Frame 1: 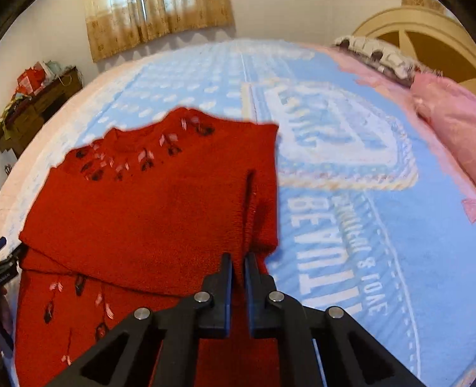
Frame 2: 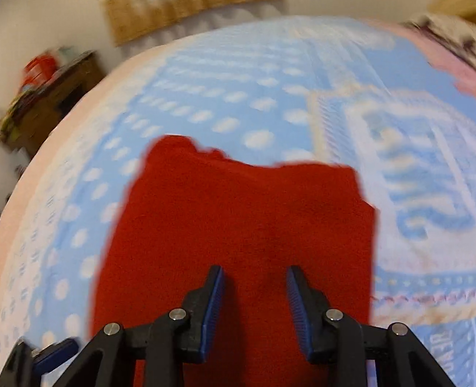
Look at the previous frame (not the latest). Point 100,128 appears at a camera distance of 0.337 metres.
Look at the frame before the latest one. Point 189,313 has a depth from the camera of 0.062 metres.
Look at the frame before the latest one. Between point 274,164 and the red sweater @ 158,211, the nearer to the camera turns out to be the red sweater @ 158,211.
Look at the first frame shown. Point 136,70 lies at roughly 0.616 metres from the camera.
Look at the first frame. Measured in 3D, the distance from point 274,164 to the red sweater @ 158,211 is 0.123 metres.
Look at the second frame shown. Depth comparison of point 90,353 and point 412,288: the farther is point 412,288.
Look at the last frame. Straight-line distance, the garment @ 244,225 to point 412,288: 0.137 metres.
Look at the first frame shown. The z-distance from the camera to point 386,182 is 0.191 metres.
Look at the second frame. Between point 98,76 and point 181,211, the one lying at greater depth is point 98,76.
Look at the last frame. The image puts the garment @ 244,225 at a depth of 0.141 metres.
